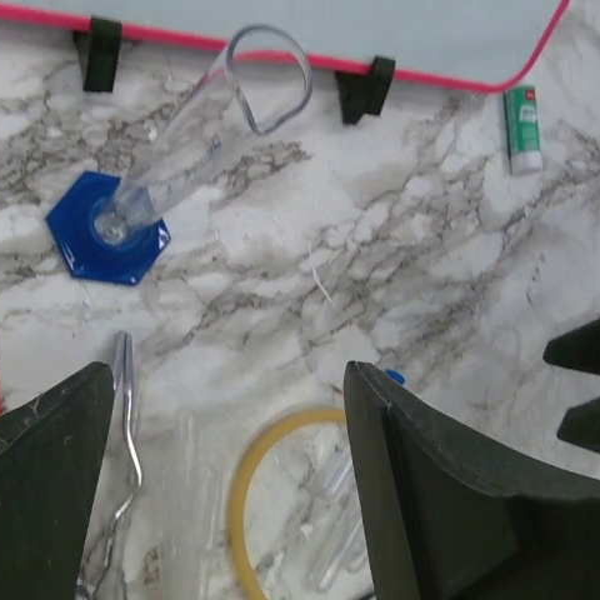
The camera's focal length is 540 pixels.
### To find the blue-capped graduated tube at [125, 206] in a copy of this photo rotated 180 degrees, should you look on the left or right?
Right.

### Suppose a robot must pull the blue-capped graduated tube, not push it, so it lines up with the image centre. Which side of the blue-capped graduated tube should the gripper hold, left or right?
Right.

